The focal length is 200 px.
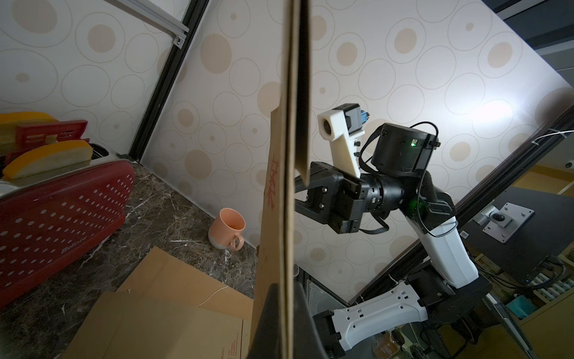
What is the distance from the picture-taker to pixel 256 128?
2.249ft

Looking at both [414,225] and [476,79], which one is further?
[476,79]

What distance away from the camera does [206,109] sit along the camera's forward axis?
2.266 ft

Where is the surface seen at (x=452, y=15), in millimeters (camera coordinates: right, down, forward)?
(452, -415, 541)

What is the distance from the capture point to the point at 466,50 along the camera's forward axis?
558 millimetres

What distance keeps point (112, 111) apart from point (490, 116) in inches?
43.37

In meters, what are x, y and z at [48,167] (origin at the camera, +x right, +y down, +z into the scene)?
(-0.329, -0.015, 0.279)

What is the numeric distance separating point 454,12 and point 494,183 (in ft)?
1.57

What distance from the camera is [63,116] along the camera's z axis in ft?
1.54

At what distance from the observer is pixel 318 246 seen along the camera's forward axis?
2.557 feet

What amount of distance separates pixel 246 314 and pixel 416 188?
48.0 centimetres

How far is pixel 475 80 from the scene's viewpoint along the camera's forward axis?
574mm

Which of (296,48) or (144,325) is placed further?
(144,325)

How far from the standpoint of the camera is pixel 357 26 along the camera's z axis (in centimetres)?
57.5

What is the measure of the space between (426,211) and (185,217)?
63.7 cm

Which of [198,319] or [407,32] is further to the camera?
[407,32]

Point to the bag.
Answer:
(276,217)

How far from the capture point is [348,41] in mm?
587

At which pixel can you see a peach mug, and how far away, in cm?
(225, 228), 58.6 cm
